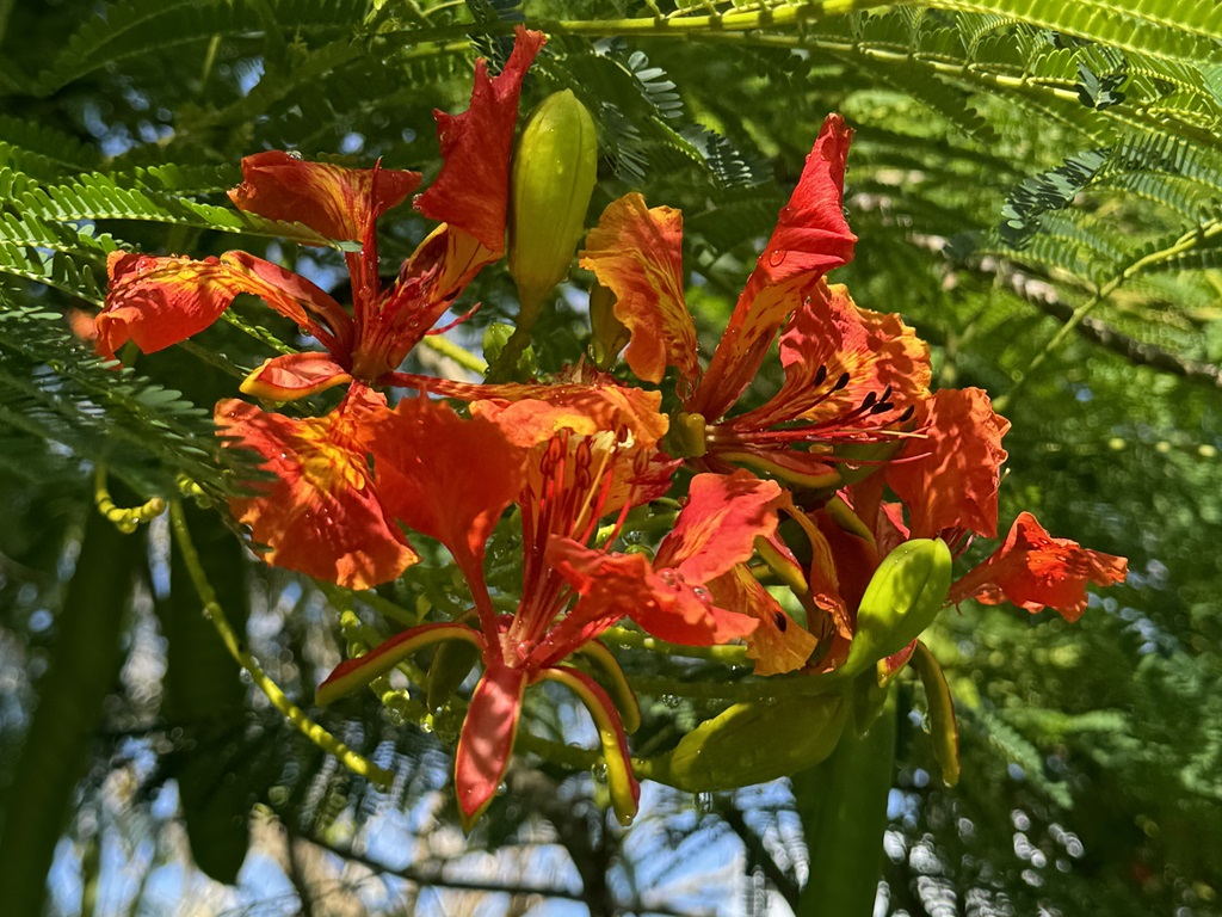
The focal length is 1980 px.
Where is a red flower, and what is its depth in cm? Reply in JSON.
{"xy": [556, 554], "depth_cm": 29.2}
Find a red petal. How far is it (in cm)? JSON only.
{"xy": [782, 271], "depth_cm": 34.4}
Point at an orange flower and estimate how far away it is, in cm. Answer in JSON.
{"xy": [347, 219], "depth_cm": 34.8}
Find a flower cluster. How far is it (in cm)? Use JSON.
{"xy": [596, 441], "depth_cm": 31.9}
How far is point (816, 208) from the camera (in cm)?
34.1
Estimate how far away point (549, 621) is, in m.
0.318
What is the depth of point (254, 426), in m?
0.301
